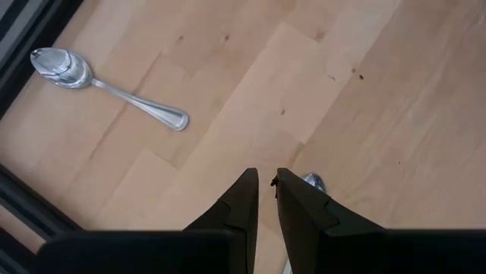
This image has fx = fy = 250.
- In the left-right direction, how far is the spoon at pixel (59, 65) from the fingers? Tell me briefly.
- I'd say 205 millimeters to the left.
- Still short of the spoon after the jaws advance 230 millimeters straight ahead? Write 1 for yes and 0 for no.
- 0
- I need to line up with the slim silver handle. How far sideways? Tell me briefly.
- 96 millimeters to the left.
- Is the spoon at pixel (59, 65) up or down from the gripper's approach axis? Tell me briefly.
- Move the gripper up.
